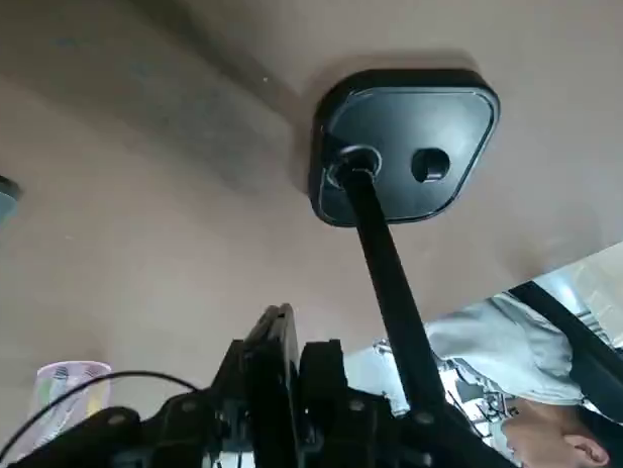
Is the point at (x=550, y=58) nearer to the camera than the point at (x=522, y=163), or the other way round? The point at (x=550, y=58).
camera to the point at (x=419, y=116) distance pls 24.4 centimeters.
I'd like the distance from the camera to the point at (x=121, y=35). 18.6 centimeters.
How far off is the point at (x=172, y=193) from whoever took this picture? 27.7 centimeters.
